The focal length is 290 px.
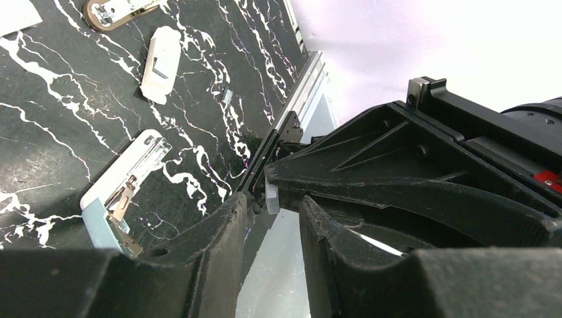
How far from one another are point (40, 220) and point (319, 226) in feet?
0.842

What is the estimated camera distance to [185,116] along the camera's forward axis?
0.356 m

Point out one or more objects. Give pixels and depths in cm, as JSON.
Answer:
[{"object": "staples", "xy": [272, 197], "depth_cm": 16.1}, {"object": "small white block", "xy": [161, 65], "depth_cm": 30.5}]

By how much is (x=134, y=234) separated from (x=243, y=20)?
1.097ft

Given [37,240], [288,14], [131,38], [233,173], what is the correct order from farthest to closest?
[288,14] → [233,173] → [131,38] → [37,240]

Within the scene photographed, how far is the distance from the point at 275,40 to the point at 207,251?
1.647 ft

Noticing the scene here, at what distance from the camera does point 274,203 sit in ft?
0.535

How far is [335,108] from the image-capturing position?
31.20 inches

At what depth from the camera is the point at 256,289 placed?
536 millimetres

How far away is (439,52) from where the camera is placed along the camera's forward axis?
1.856 feet

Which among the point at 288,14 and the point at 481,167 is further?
the point at 288,14

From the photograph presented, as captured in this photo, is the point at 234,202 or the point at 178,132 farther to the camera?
the point at 178,132

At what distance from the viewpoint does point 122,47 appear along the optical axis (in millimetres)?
282

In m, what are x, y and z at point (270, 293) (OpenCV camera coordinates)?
(-0.010, 0.269, 0.585)

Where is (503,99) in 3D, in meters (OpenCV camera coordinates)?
(0.482, -0.133, 0.599)

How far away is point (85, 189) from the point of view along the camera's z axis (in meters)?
0.265

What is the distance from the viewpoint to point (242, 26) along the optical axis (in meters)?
0.432
